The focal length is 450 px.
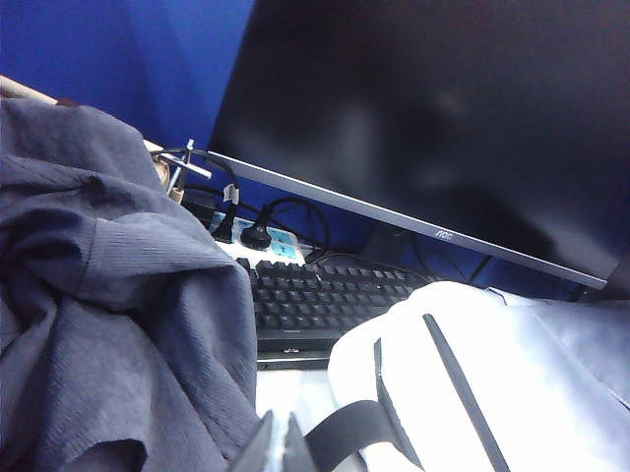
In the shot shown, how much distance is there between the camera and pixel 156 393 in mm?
251

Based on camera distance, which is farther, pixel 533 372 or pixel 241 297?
pixel 533 372

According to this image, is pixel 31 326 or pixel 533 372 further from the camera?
pixel 533 372

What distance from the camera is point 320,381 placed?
1.483ft

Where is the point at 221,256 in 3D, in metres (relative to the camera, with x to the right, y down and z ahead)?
(-0.060, 0.011, 0.264)

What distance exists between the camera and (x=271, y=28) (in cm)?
40.8

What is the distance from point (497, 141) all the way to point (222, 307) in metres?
0.39

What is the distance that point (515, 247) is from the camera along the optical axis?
618 millimetres

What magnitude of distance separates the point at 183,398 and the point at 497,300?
388mm

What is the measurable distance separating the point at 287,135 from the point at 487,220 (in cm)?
28.9

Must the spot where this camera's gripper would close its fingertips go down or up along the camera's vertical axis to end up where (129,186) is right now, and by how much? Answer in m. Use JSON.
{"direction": "up", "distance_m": 0.071}

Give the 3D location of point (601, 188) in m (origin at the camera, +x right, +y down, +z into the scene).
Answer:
(0.368, -0.065, 0.593)

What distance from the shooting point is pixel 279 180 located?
48.6cm

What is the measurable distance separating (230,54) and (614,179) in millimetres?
516

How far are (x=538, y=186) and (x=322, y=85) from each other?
31.4 cm

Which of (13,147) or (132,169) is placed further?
(132,169)

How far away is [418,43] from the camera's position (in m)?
0.44

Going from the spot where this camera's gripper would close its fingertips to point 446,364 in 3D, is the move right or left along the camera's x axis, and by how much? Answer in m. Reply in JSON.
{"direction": "right", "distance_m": 0.112}

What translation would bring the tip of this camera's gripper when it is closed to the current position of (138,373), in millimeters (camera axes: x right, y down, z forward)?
(-87, 33, 140)

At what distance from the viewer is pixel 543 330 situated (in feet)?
1.55

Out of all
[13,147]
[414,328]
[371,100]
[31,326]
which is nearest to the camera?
[31,326]

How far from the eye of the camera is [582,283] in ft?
2.31

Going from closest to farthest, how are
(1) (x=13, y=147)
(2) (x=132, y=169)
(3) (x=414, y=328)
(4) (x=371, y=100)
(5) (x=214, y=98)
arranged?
(1) (x=13, y=147)
(2) (x=132, y=169)
(3) (x=414, y=328)
(4) (x=371, y=100)
(5) (x=214, y=98)

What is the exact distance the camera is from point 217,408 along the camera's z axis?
251 millimetres

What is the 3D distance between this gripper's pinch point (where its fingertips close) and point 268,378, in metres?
0.35

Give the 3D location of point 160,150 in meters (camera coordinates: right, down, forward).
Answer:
(-0.142, -0.076, 0.392)

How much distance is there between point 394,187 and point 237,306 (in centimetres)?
30.7
